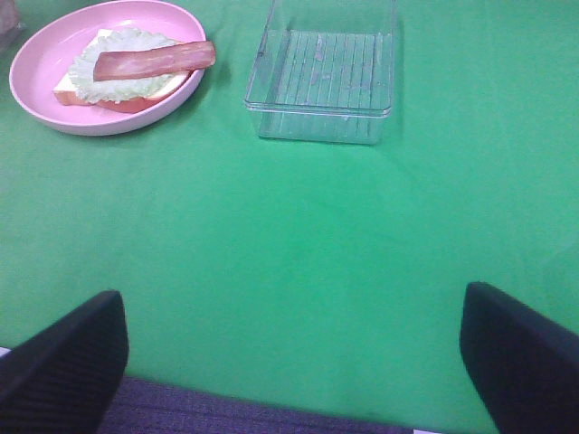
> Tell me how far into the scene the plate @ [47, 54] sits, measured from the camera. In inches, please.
19.9 inches
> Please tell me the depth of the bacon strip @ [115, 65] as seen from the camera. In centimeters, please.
43.7 centimeters
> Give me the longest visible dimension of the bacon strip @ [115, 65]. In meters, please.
0.116 meters
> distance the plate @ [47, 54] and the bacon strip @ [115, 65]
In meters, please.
0.126 meters
